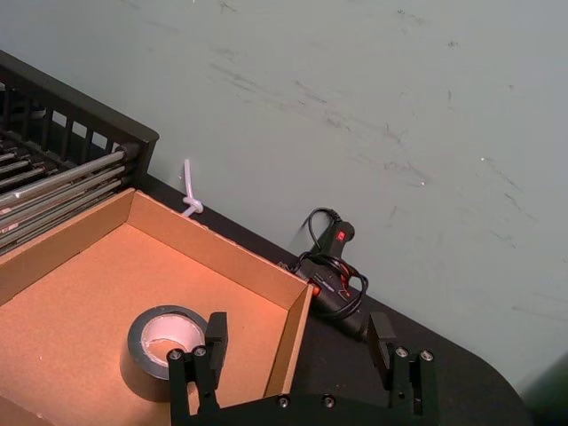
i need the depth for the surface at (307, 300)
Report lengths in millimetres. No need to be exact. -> 317 mm
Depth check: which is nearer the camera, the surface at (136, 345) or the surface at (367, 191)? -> the surface at (136, 345)
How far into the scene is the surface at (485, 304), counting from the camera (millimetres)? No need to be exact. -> 416 mm
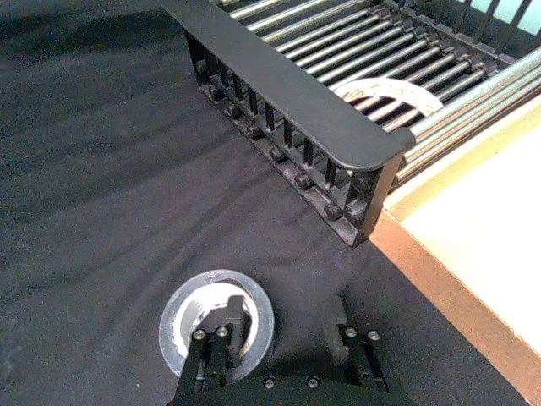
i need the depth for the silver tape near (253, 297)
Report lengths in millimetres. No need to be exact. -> 177 mm
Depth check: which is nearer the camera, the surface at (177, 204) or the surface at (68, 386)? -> the surface at (68, 386)
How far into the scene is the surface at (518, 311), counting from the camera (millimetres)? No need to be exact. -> 183 mm
